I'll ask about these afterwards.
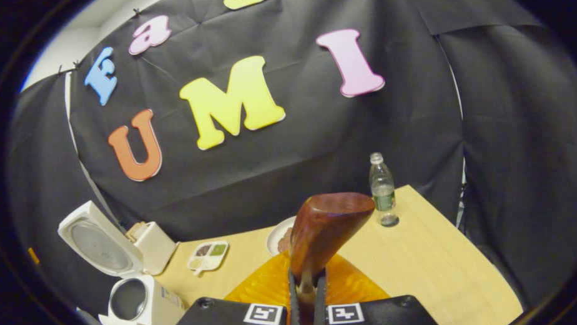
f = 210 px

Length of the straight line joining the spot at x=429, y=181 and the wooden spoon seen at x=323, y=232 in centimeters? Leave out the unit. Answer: 90.0
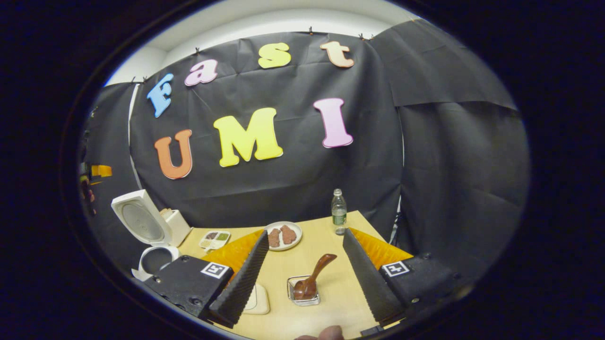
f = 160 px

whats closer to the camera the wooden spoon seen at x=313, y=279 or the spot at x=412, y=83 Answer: wooden spoon seen at x=313, y=279
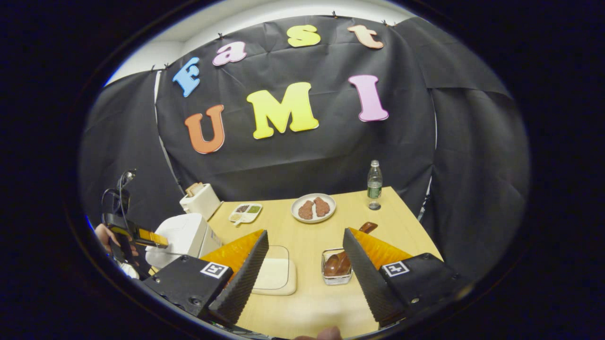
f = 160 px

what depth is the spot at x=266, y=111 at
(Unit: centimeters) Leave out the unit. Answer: 74.0
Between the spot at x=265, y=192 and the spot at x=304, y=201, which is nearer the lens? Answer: spot at x=304, y=201
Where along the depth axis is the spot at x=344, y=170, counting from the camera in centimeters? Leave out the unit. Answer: 80.8
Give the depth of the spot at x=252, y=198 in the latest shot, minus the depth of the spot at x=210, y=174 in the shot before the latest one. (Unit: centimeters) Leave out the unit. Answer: 16.0
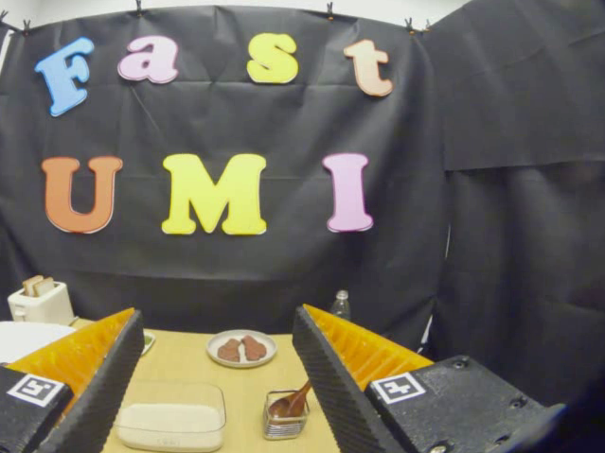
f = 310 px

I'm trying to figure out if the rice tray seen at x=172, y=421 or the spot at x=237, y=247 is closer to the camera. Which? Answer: rice tray seen at x=172, y=421
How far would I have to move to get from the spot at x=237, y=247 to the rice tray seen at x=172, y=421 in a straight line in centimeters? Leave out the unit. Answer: 66.7
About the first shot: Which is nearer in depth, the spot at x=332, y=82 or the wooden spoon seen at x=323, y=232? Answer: wooden spoon seen at x=323, y=232
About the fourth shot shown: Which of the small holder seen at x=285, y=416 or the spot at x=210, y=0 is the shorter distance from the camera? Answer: small holder seen at x=285, y=416
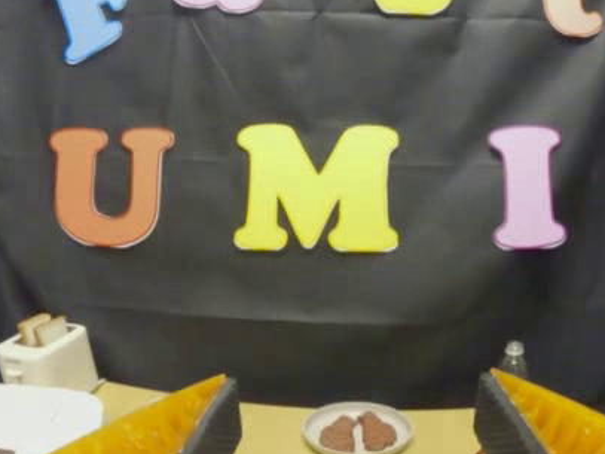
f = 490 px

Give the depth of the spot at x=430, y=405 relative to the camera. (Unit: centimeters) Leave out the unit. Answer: 99.5
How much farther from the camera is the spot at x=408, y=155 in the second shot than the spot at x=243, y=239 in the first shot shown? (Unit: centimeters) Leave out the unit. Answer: 13.0
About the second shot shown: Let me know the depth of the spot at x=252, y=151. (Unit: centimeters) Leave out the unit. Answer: 75.7
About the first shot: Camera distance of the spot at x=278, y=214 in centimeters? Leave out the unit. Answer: 76.5
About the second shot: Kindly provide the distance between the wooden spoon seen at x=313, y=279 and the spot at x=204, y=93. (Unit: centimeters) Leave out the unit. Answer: 108.7
